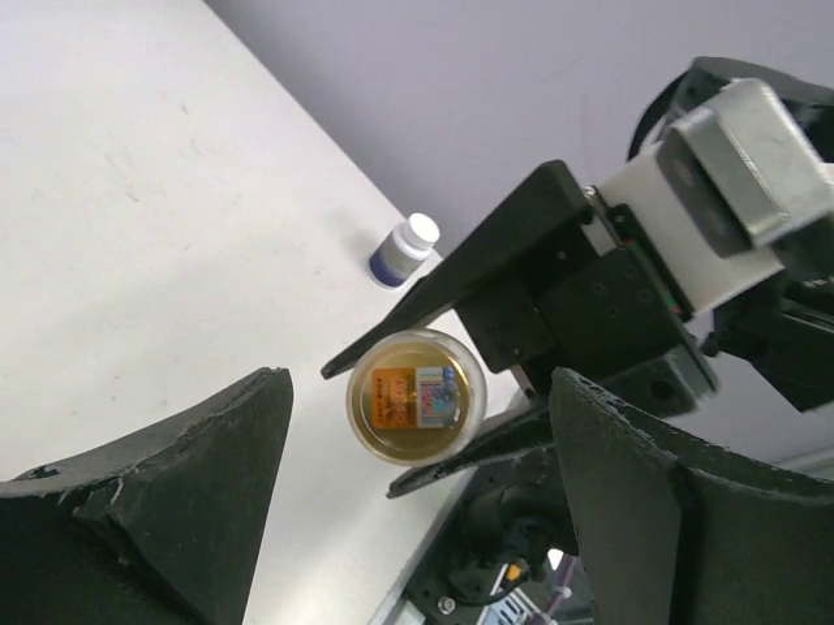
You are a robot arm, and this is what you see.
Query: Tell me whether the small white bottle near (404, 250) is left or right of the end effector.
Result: Left.
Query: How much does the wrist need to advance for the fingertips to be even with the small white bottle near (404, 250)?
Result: 326 millimetres.
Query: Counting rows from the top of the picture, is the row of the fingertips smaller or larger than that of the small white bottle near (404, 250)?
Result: Larger.
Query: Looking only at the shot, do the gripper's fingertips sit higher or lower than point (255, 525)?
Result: Higher.
